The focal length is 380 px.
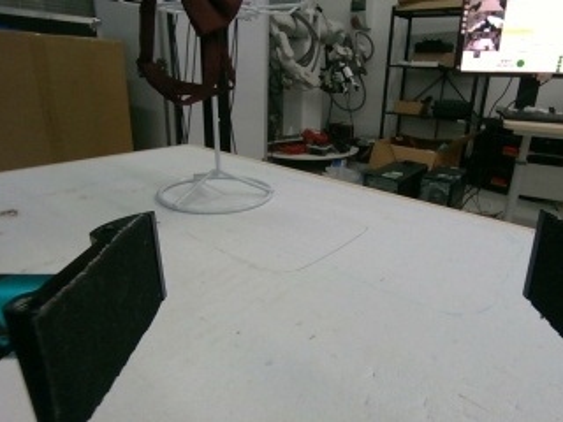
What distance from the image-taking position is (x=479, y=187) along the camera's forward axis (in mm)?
2681

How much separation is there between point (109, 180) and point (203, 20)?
0.968 ft

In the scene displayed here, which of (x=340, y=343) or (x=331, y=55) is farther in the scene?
(x=331, y=55)

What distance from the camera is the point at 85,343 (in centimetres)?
6.2

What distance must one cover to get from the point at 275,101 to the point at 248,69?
1.893ft

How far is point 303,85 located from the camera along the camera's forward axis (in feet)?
9.733

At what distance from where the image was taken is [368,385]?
0.194 m

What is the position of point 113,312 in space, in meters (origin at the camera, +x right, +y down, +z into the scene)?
(-0.030, 0.018, 0.070)

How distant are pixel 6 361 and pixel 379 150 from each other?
8.748ft

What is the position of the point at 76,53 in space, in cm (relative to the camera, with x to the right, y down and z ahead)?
(-86.0, -66.3, 164.7)

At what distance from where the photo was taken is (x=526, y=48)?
143.1 cm

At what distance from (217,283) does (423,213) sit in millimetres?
254

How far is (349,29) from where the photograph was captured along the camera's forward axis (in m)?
3.226

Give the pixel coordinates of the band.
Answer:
[180,90]

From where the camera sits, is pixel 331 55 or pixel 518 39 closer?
pixel 518 39

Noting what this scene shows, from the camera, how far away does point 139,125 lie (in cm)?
226.6

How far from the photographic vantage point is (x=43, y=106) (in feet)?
5.194

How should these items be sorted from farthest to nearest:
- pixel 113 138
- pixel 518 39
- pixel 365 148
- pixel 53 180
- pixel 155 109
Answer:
pixel 365 148 → pixel 155 109 → pixel 113 138 → pixel 518 39 → pixel 53 180
